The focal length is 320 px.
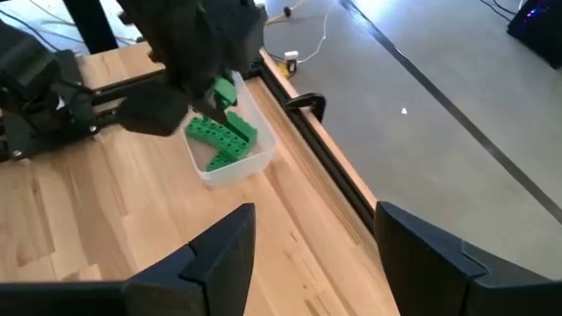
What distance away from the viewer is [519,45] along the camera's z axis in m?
2.375

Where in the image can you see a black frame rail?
[306,131]

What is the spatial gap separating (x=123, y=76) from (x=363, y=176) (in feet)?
4.167

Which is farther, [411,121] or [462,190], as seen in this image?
[411,121]

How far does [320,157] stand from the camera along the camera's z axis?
55.1 centimetres

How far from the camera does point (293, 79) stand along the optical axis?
1.938m

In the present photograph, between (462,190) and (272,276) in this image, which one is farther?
(462,190)

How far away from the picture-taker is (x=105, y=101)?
22.21 inches

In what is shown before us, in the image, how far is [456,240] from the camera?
2.89 inches

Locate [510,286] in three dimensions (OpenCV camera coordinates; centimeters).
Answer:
(3.6, 2.0, 4.9)

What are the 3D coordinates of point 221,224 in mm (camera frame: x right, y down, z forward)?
(-17, 18, 89)

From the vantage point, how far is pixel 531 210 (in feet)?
5.280

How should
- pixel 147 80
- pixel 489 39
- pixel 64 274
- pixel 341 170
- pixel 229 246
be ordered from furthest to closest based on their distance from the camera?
pixel 489 39 > pixel 147 80 > pixel 341 170 > pixel 64 274 > pixel 229 246

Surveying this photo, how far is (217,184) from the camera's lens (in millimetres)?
499

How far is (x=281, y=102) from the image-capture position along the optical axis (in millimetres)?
598

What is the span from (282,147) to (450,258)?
0.498 metres

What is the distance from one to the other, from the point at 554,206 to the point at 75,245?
83.07 inches

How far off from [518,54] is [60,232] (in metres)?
2.929
